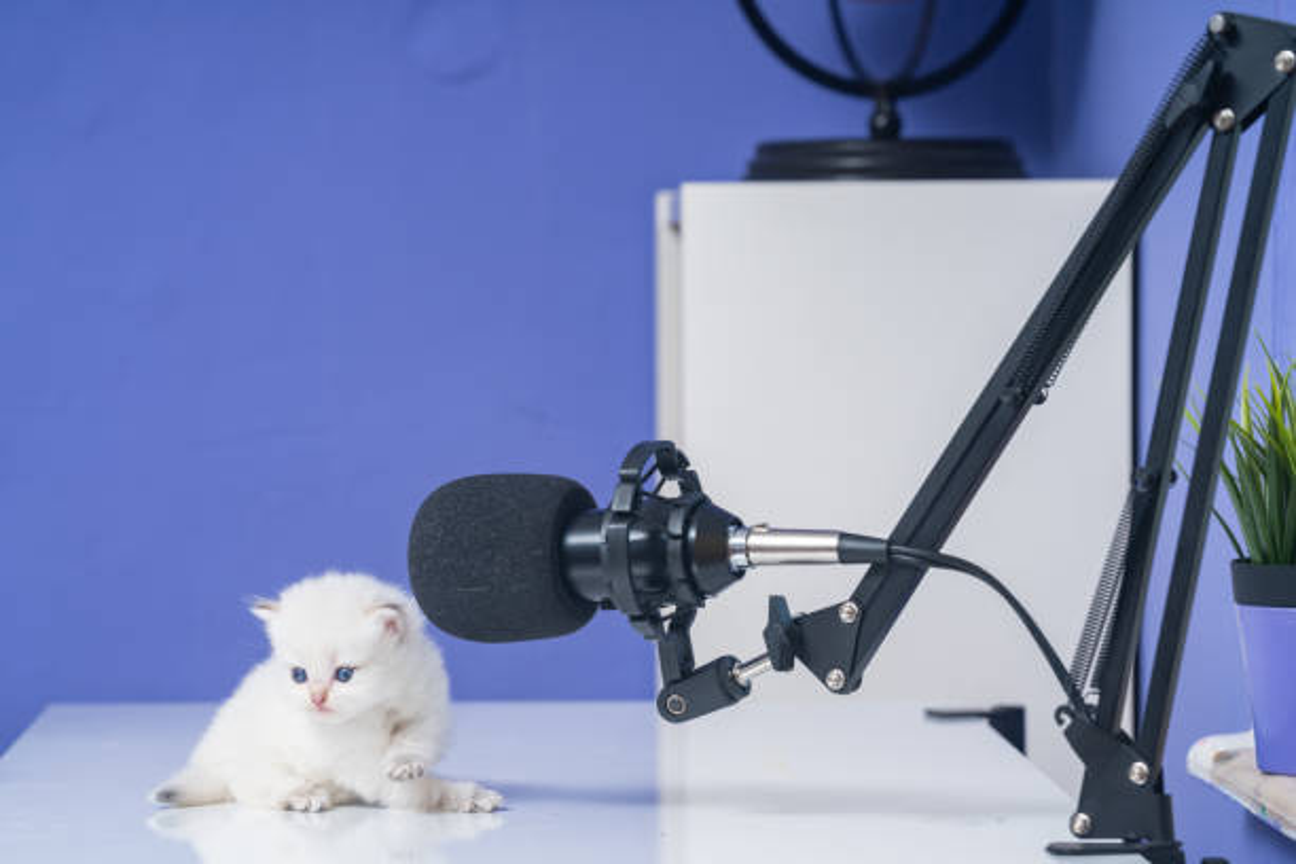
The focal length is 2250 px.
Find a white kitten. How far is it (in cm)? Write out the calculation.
Position in the image: (331, 712)
Edge pixels: (153, 797), (437, 657)
Apparent size = √((437 − 153)² + (797 − 657)²) = 317 px
Physical size ≈ 14.1 cm
Distance from the camera = focal length × physical size ÷ apparent size = 2250 × 14.1 ÷ 317 = 100.1 cm
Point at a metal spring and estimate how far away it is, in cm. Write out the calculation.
Position in the image: (1102, 227)
Edge pixels: (1021, 392), (1203, 37)
Apparent size = √((1203 − 1021)² + (392 − 37)²) = 399 px
Physical size ≈ 16.3 cm
Distance from the camera = focal length × physical size ÷ apparent size = 2250 × 16.3 ÷ 399 = 91.9 cm
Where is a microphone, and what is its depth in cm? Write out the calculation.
Position in the image: (587, 549)
Edge pixels: (409, 562), (850, 536)
Apparent size = √((850 − 409)² + (562 − 536)²) = 442 px
Physical size ≈ 18.3 cm
Distance from the camera = focal length × physical size ÷ apparent size = 2250 × 18.3 ÷ 442 = 93.2 cm
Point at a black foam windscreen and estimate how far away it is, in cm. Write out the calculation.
Position in the image: (498, 558)
Edge pixels: (435, 623), (570, 481)
Apparent size = √((570 − 435)² + (623 − 481)²) = 196 px
Physical size ≈ 8.2 cm
Distance from the camera = focal length × physical size ÷ apparent size = 2250 × 8.2 ÷ 196 = 94.1 cm
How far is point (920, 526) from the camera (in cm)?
93.4
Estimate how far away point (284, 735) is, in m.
1.007
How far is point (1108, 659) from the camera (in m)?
0.930
